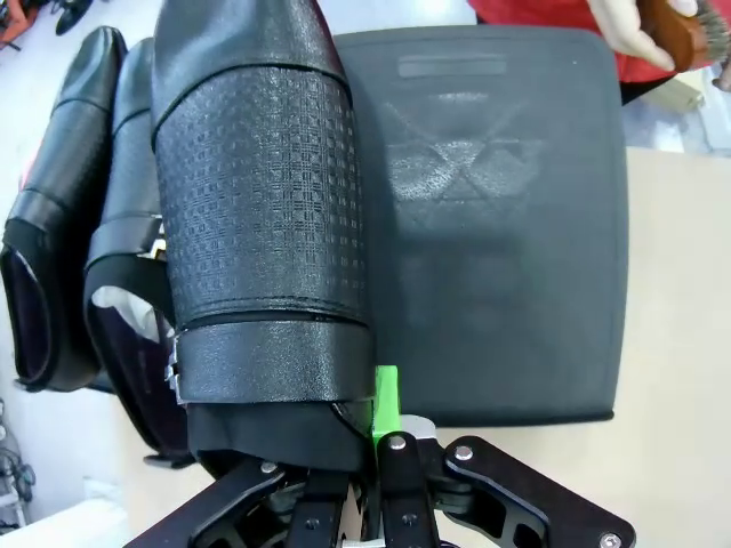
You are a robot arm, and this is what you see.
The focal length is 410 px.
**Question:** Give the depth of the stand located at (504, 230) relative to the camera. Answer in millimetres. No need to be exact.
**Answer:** 235 millimetres

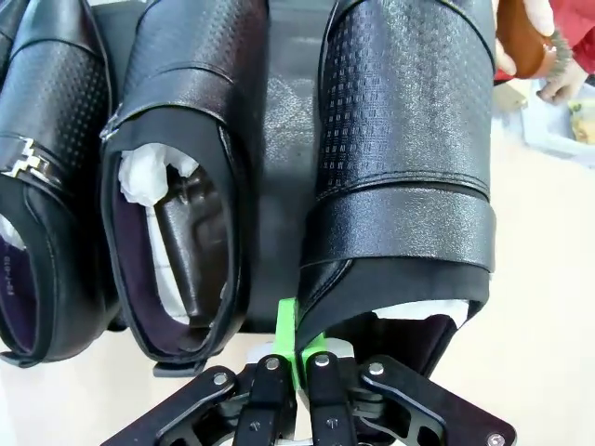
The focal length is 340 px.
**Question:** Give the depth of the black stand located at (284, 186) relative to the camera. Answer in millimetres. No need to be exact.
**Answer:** 217 millimetres

